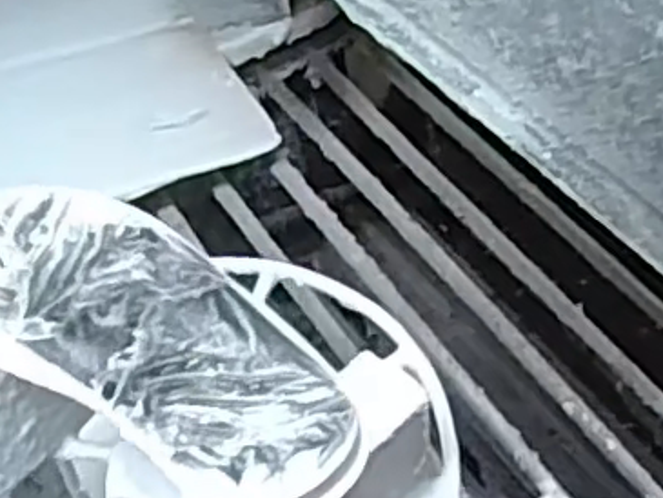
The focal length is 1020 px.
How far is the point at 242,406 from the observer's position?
15.94 inches

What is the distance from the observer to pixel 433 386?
549 millimetres

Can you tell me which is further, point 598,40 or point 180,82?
point 180,82

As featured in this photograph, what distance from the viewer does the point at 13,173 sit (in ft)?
3.490

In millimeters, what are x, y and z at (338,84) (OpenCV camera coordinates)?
(10, -202, 1251)

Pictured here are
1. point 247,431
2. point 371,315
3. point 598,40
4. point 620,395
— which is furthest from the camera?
point 620,395

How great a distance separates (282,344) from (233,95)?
2.405 ft

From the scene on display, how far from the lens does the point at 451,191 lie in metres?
1.092

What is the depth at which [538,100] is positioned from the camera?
32.67 inches

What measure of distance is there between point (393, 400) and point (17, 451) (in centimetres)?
19.9

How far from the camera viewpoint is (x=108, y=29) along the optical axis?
48.67 inches

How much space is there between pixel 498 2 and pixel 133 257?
0.463 m

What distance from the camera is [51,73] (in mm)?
1157

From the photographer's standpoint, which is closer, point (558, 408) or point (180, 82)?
point (558, 408)

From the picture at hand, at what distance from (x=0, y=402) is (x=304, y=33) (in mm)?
830

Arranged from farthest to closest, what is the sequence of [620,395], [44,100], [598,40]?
[44,100]
[620,395]
[598,40]

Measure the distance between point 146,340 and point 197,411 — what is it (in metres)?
0.047

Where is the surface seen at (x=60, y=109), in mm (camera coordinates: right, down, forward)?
(-288, -149, 1114)

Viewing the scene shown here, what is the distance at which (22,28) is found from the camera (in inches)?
48.83

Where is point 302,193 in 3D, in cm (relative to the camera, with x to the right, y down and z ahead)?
(-3.1, -6.0, 111.5)

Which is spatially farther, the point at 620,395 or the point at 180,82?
the point at 180,82

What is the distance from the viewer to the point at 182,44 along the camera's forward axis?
120.8cm

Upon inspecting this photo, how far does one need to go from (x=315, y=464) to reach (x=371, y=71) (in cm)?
90.8
